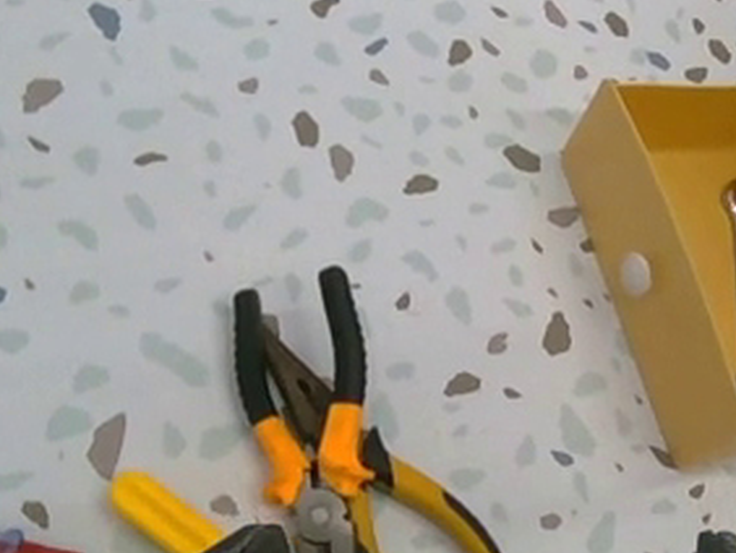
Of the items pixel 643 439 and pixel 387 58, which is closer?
pixel 643 439

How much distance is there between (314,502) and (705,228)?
0.897ft

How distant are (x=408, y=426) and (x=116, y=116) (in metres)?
0.192

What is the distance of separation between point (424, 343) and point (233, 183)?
0.113m

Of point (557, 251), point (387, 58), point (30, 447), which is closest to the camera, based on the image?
point (30, 447)

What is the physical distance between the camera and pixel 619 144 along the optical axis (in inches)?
19.08

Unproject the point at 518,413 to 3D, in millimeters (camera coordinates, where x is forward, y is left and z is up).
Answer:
(463, -69, -63)

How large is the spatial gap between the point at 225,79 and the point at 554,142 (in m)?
0.171

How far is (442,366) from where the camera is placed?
1.528ft

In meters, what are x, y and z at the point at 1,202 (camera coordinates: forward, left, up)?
(0.456, 0.149, 0.029)

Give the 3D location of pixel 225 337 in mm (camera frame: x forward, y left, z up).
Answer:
(449, 59, -27)

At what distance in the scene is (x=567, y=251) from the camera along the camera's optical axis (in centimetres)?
51.5

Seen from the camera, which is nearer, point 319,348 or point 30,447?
point 30,447

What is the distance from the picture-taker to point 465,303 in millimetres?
485

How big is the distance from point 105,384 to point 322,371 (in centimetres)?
8.8

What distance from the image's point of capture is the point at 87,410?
42.0cm

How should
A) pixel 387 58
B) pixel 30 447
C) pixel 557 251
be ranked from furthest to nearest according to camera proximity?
pixel 387 58
pixel 557 251
pixel 30 447

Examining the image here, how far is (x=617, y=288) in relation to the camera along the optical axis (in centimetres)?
50.2

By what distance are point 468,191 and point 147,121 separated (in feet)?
0.502

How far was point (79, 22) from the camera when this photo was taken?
51.1 centimetres

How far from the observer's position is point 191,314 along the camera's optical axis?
0.450 meters

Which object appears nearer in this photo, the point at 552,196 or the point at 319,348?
the point at 319,348

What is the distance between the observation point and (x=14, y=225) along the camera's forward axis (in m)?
0.452
